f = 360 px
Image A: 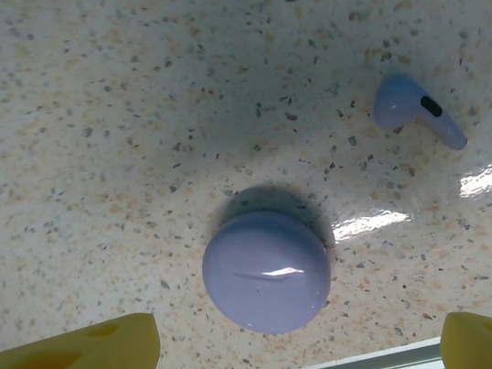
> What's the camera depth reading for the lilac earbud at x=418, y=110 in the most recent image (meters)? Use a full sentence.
The camera is separated from the lilac earbud at x=418, y=110 in the most recent image by 0.104 m.
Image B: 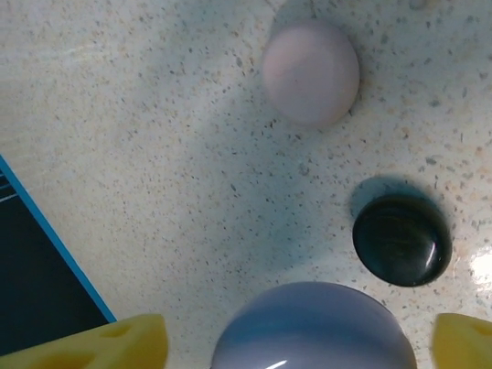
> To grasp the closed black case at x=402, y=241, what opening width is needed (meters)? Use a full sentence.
The width across the closed black case at x=402, y=241 works out to 0.046 m.
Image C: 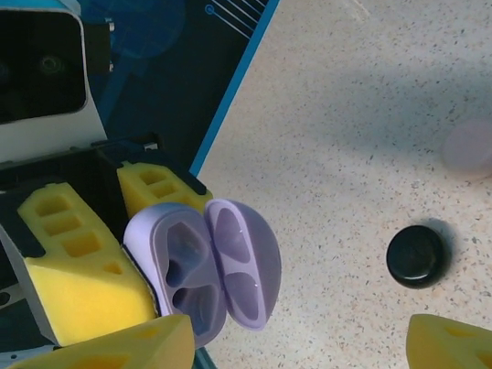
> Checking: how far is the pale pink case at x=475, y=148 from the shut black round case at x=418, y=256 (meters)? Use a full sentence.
The pale pink case at x=475, y=148 and the shut black round case at x=418, y=256 sit about 0.090 m from each other.
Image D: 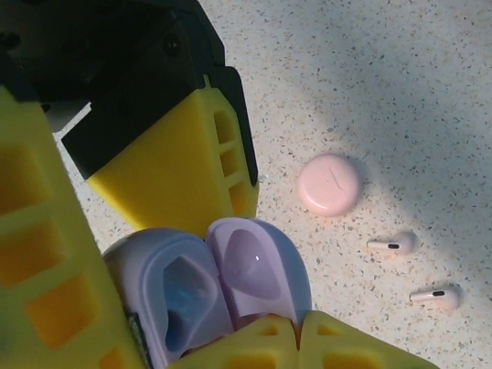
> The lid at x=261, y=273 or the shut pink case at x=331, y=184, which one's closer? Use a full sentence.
Between the lid at x=261, y=273 and the shut pink case at x=331, y=184, the nearer to the camera turns out to be the lid.
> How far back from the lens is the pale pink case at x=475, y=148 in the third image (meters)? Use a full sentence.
Looking through the camera, the pale pink case at x=475, y=148 in the third image is about 0.261 m away.
